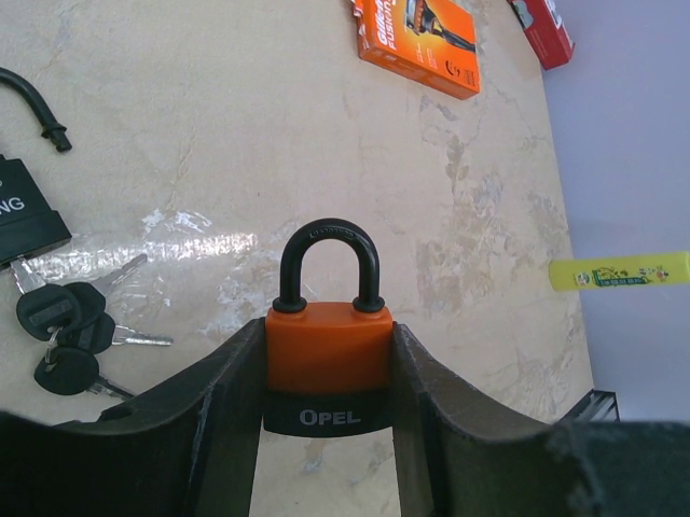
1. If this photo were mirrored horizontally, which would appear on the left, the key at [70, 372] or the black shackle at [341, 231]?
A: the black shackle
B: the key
A
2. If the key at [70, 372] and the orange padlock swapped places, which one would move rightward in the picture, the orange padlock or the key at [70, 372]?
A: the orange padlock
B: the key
B
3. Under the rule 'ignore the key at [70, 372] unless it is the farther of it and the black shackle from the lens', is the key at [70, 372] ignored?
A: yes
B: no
B
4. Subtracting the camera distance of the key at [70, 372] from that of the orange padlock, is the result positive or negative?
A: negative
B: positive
A
